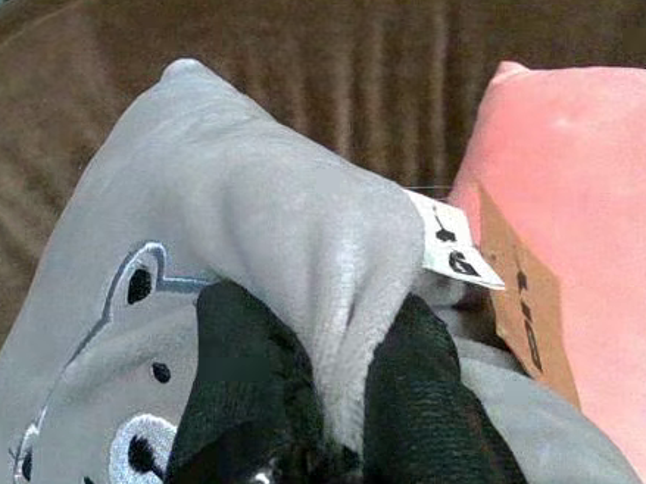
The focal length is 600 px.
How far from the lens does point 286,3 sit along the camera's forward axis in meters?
0.493

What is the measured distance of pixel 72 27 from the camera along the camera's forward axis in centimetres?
48.6

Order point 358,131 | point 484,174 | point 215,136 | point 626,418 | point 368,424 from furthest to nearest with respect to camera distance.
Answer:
1. point 358,131
2. point 484,174
3. point 626,418
4. point 215,136
5. point 368,424

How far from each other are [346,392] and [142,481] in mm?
67

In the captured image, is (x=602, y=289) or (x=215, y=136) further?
(x=602, y=289)

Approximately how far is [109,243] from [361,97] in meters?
0.367

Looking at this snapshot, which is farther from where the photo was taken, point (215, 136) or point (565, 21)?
point (565, 21)

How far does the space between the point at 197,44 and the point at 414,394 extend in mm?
482

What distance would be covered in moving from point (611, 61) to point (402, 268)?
44.4cm

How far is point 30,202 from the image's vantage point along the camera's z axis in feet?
1.569

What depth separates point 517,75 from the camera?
434 millimetres

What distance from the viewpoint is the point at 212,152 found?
130 mm

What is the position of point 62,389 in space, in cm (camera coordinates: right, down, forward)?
(-6.6, 3.8, 14.6)

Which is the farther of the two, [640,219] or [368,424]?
[640,219]

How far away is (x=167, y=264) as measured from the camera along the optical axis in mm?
125

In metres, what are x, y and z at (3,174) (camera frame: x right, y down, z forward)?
(-0.259, -0.055, 0.464)

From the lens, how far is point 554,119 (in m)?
0.393

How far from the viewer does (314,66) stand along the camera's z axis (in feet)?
1.627

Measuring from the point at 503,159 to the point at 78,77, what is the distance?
1.123 feet

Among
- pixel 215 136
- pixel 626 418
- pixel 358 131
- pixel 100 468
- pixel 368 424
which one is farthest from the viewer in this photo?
pixel 358 131

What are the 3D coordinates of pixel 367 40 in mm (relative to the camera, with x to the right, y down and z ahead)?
(35, -162, 490)

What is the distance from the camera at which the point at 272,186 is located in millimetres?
95

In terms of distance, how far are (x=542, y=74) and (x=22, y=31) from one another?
406 millimetres
